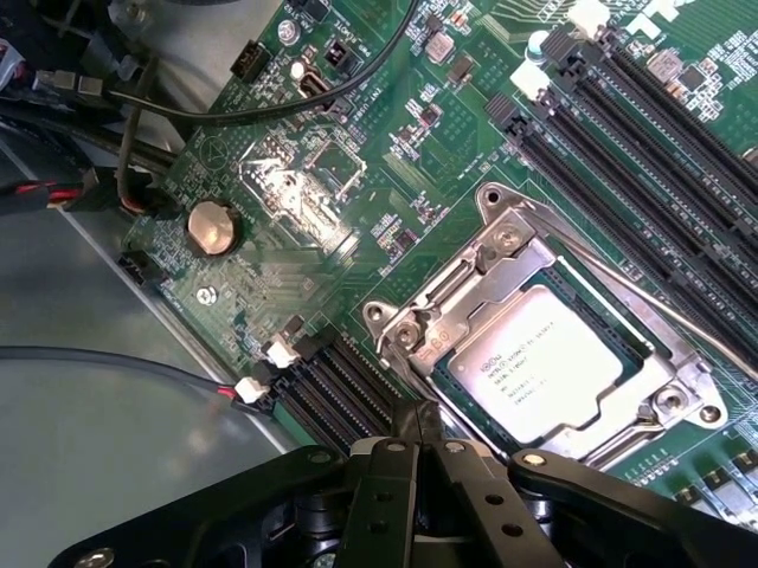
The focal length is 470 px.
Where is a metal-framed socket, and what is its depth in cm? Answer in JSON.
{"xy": [496, 255], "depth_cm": 14.7}
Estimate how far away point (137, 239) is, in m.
0.19
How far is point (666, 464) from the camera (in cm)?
14.8
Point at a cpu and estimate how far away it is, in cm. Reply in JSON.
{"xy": [545, 360], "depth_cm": 14.6}
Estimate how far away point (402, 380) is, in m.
0.17
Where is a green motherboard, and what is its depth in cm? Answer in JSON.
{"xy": [355, 176], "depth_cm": 16.0}
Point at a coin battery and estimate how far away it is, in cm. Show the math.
Location: (212, 225)
Edges: (213, 200), (213, 256)
Span in the image = 256 - 200 = 56 px
Actual span: about 2.1 cm
Depth = focal length * actual span / span in the image = 470 * 2.1 / 56 = 17.6 cm
